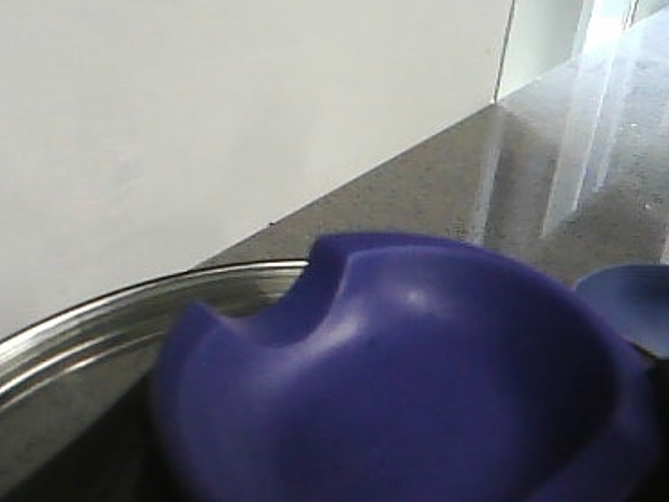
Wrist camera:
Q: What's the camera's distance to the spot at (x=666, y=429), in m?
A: 0.097
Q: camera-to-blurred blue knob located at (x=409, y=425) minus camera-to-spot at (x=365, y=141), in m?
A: -0.620
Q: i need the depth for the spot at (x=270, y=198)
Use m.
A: 0.651
